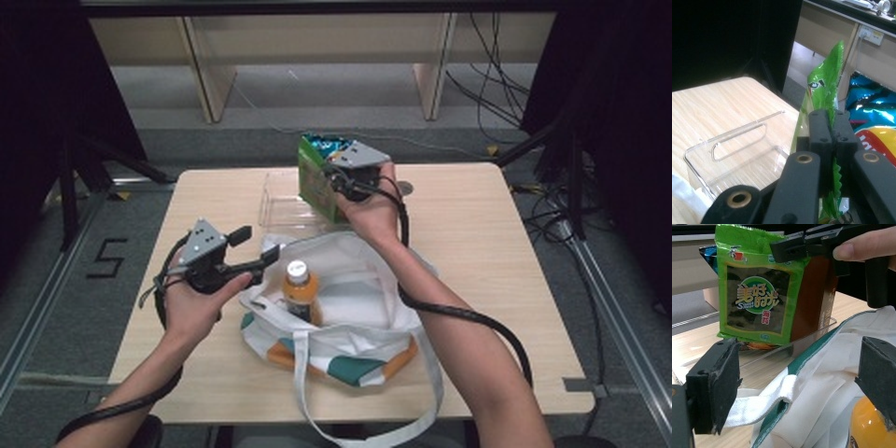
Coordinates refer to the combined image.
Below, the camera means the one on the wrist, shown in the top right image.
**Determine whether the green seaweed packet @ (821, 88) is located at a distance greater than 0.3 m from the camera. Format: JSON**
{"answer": false}

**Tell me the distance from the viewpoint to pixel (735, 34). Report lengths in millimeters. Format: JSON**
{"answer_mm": 1274}

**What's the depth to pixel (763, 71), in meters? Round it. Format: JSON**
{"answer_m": 1.45}

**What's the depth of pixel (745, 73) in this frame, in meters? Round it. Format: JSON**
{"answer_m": 1.48}

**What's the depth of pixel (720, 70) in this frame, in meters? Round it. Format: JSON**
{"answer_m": 1.36}

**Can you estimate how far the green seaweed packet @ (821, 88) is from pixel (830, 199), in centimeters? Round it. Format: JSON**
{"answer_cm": 7}

